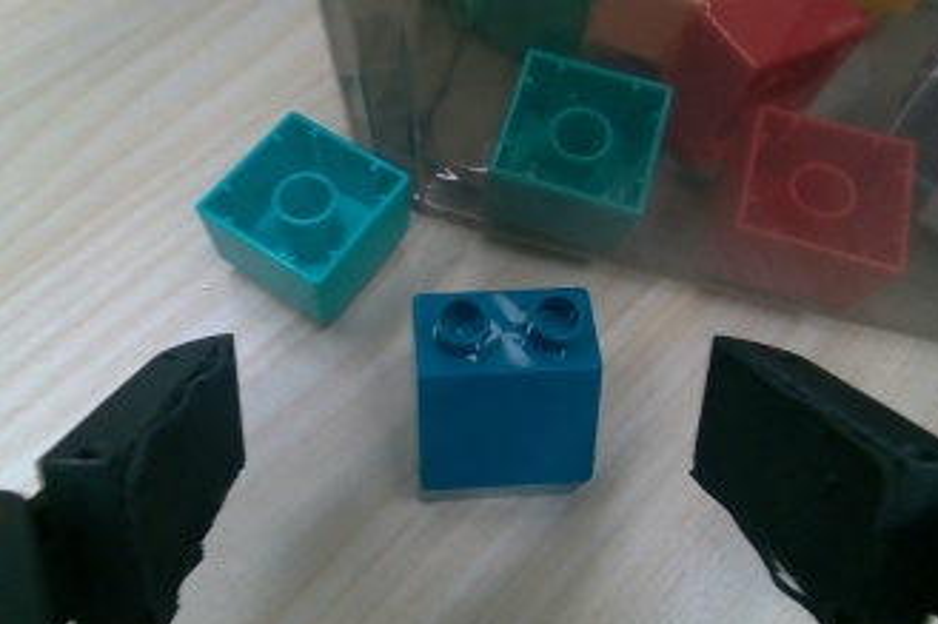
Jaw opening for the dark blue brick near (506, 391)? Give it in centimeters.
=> I'd estimate 3.1 cm.
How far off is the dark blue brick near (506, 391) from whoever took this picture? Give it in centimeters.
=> It's roughly 10.4 cm from the lens.
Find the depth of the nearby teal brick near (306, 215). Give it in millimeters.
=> About 136 mm from the camera.
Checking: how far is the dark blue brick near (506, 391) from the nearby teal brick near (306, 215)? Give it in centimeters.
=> Somewhere around 6.2 cm.
